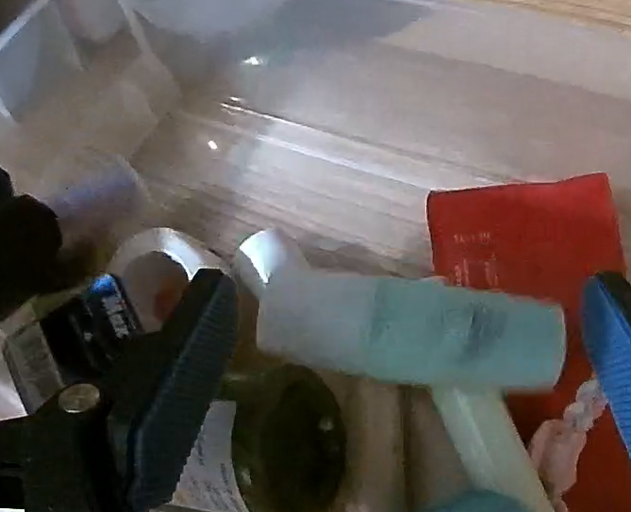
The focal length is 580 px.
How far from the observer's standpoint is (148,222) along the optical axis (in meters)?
0.222

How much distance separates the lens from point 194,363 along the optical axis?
0.099 metres

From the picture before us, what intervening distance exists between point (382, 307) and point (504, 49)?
79 mm

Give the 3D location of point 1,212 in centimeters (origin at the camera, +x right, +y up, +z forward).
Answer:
(-7.3, 0.6, 12.1)

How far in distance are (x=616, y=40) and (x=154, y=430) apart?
0.451 ft

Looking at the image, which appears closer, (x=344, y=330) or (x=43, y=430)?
(x=43, y=430)

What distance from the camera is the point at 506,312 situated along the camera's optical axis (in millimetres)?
135

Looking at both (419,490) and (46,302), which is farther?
(46,302)

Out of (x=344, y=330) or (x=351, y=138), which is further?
(x=351, y=138)

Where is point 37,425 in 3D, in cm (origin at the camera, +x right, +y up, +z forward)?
(-4.1, -2.6, 7.6)

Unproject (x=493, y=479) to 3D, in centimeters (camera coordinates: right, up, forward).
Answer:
(4.0, -5.5, 12.8)

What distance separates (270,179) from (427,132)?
2.49 inches

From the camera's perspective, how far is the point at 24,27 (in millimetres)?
177

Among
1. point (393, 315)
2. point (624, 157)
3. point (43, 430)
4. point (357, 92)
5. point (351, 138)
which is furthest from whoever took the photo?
point (351, 138)

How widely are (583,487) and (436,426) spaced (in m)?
0.042

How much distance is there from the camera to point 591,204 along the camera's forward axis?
0.153 meters

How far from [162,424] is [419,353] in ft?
0.225

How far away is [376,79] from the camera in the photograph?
0.185 metres

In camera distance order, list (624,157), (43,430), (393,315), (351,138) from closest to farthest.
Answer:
(43,430) → (393,315) → (624,157) → (351,138)

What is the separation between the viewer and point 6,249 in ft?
0.403

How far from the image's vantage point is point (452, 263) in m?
0.162

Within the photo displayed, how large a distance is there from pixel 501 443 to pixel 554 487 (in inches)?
0.82

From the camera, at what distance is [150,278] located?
17.2 centimetres
